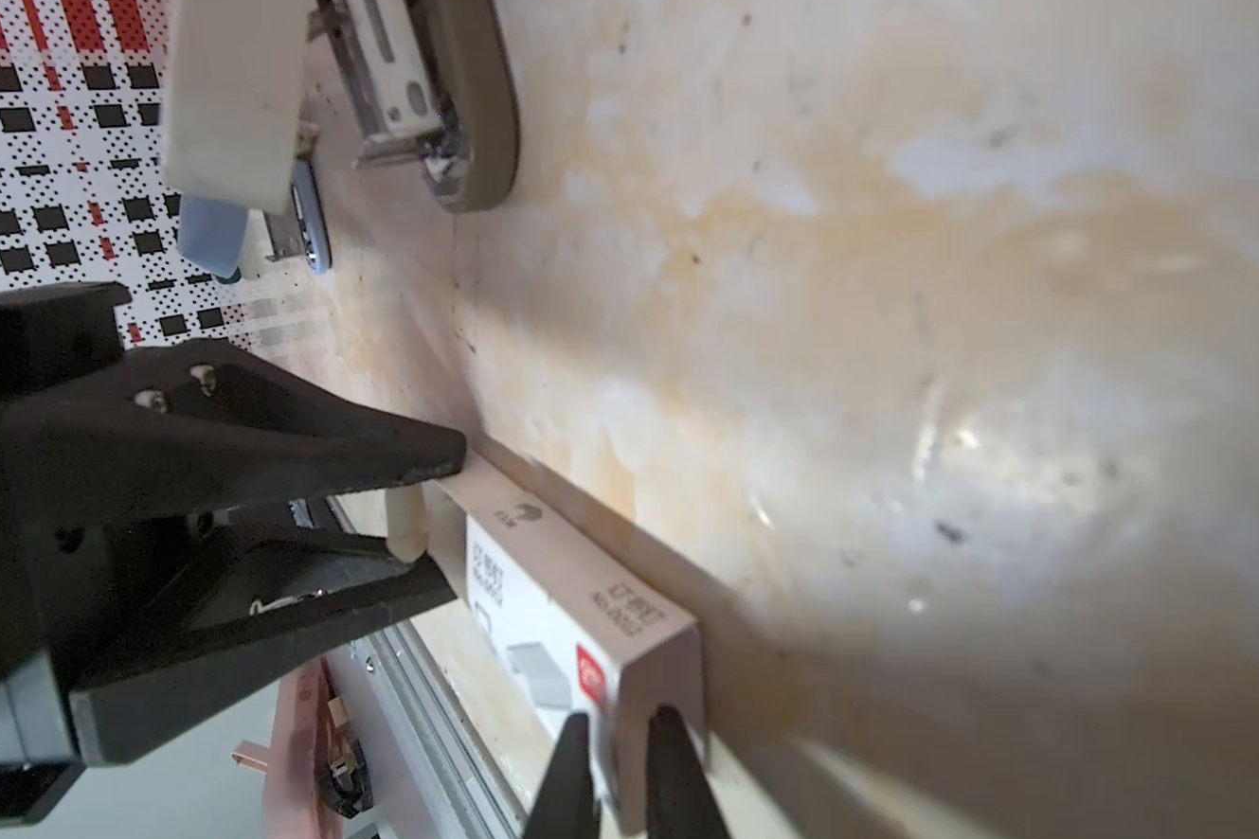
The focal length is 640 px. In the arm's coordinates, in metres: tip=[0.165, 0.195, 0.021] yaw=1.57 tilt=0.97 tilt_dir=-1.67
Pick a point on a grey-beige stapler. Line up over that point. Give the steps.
Grey-beige stapler: pixel (469, 62)
Spot straight below the gripper: (690, 700)
Error right in the image ≈ -0.048 m
Error up in the image ≈ 0.089 m
Image right, in the arm's axes = (cos(yaw), sin(yaw)) = (cos(1.57), sin(1.57)) = (0.001, 1.000)
Image up, in the arm's axes = (-sin(yaw), cos(yaw)) = (-1.000, 0.001)
Move = error right * image right + error up * image up = -0.048 * (0.001, 1.000) + 0.089 * (-1.000, 0.001) = (-0.089, -0.048) m
Goal = tip + move = (0.165, 0.195) + (-0.089, -0.048) = (0.076, 0.147) m
Length of the move = sqrt((-0.089)^2 + (-0.048)^2) = 0.101 m
Already lined up (within 0.02 m)? 0.101 >= 0.02, so no
